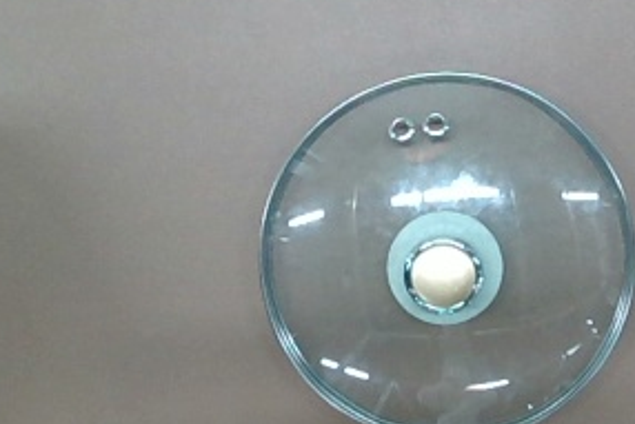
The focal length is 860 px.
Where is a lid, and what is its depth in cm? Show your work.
Position in the image: (449, 227)
Edge pixels: (263, 257), (633, 257)
Apparent size = 633 - 263 = 370 px
True size ≈ 23.5 cm
Depth = focal length * true size / apparent size = 860 * 23.5 / 370 = 54.6 cm
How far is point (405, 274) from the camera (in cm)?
50.3
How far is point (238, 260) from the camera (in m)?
0.554
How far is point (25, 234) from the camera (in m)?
0.555
